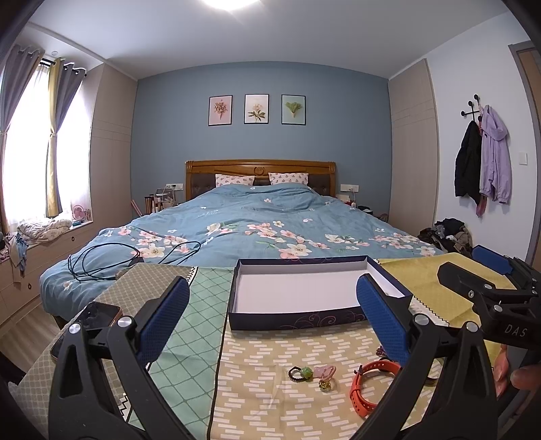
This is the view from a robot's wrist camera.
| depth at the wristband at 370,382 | 16 cm. |
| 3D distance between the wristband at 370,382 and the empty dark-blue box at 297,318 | 13 cm. |
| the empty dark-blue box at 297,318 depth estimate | 26 cm. |
